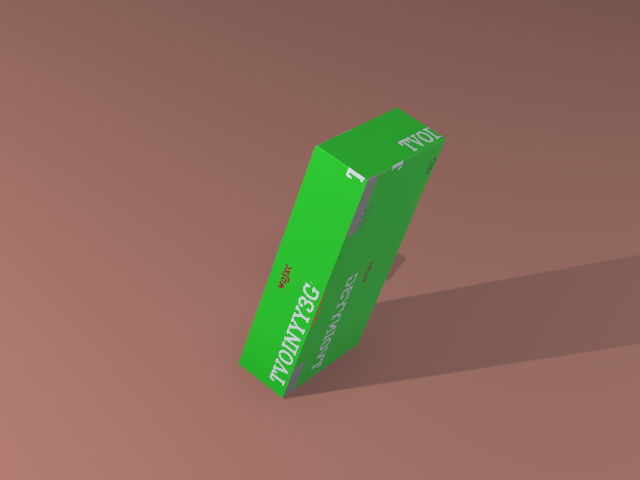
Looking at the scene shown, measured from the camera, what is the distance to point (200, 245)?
891mm

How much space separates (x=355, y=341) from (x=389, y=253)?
0.084m

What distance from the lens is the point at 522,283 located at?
0.977 m

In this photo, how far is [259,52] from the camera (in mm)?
1154

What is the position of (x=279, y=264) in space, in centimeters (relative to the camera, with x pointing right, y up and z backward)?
(-2.5, -1.5, -74.8)

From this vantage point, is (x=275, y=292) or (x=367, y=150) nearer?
(x=367, y=150)

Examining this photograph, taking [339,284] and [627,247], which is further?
[627,247]

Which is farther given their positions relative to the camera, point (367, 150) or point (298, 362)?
point (298, 362)

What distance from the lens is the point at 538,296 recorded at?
3.179ft

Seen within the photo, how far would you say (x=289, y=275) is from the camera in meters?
0.746

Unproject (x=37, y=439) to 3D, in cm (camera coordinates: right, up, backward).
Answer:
(-16.5, -11.7, -70.1)

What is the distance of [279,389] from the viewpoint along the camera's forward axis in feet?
2.580

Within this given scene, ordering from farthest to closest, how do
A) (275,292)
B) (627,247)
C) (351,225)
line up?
(627,247) > (275,292) > (351,225)

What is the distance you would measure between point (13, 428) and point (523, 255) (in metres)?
0.477

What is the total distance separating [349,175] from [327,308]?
0.342 ft

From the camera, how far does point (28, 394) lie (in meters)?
0.726

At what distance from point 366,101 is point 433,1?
28.6 cm

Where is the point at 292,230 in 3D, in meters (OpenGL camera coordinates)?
(-0.017, 0.006, -0.732)

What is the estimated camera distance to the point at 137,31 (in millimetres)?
1116

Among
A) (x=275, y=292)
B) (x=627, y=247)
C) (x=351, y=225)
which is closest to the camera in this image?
(x=351, y=225)

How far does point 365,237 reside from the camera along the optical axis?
2.419ft

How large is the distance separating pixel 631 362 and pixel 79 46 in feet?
1.785
